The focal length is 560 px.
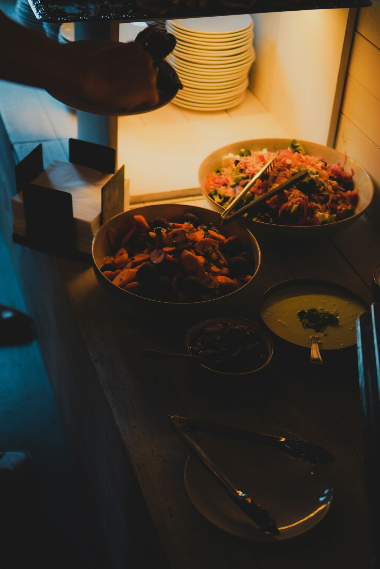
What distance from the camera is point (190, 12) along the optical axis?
123 cm

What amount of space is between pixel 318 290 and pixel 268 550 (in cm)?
58

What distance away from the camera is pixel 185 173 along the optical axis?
1777 millimetres

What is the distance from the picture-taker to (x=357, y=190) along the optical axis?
5.02ft

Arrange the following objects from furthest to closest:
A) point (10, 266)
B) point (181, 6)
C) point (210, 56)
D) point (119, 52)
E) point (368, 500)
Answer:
point (10, 266)
point (210, 56)
point (181, 6)
point (119, 52)
point (368, 500)

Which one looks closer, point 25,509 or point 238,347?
point 238,347

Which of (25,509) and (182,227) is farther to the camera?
(25,509)

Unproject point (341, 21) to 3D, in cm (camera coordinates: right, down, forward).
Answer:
(42, -72, 155)

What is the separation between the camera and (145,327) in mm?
1246

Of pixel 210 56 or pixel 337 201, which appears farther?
pixel 210 56

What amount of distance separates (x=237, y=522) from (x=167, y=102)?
83 centimetres

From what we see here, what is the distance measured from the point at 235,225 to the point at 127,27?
35.6 inches

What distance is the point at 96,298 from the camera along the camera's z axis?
1.35m

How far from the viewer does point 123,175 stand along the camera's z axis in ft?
4.77

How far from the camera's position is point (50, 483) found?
1775 mm

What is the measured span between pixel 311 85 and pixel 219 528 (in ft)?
4.57

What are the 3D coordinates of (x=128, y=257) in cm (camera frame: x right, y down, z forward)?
(-14, -6, 131)

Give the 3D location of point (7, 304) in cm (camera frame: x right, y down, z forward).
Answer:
(-75, 8, 232)

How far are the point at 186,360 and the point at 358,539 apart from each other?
1.54 ft

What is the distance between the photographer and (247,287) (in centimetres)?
121

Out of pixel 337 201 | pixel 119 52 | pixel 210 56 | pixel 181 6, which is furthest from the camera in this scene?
pixel 210 56

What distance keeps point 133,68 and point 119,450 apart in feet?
2.38

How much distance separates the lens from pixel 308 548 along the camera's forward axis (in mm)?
865
